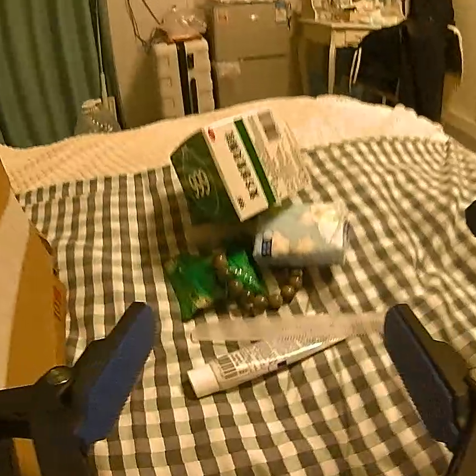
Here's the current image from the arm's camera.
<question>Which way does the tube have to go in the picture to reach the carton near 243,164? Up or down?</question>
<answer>up</answer>
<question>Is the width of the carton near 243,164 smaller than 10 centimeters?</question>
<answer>yes</answer>
